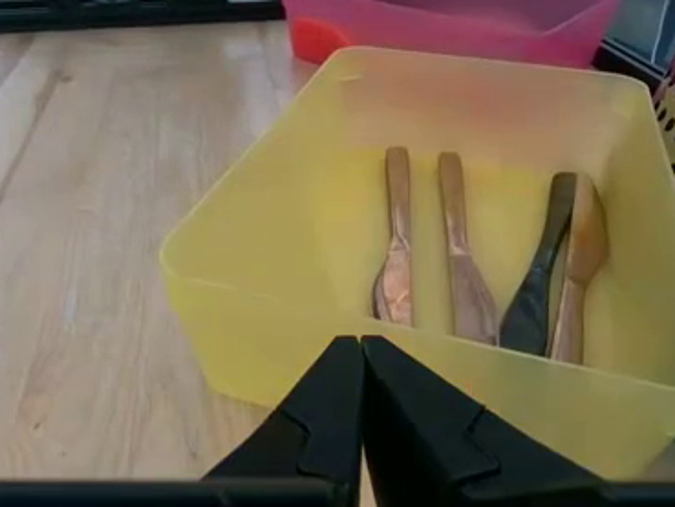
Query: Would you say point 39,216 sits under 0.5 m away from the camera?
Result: yep
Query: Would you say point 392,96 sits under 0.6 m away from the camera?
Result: yep
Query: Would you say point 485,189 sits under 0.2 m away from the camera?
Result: nope
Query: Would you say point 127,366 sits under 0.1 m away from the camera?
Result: nope
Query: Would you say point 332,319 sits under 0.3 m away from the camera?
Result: yep
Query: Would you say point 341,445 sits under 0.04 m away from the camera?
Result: nope
